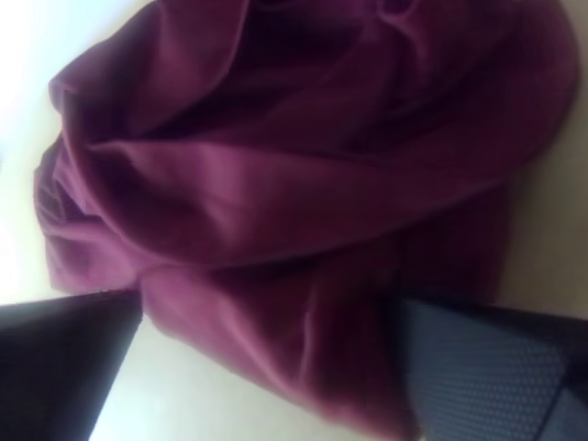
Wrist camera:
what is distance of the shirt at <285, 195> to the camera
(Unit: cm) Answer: Estimated at 9.4 centimeters.
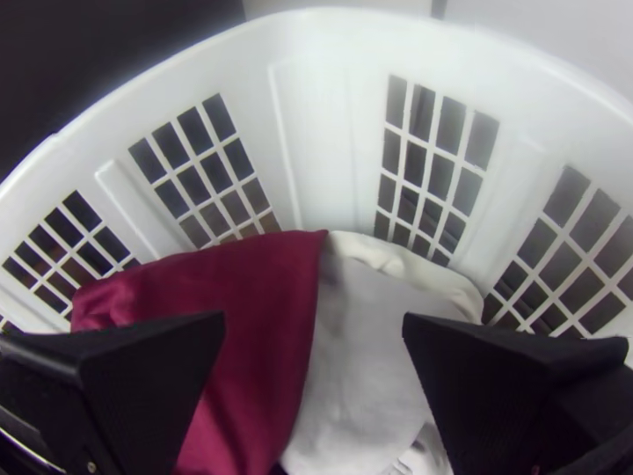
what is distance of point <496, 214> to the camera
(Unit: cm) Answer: Estimated at 16.8 centimeters.
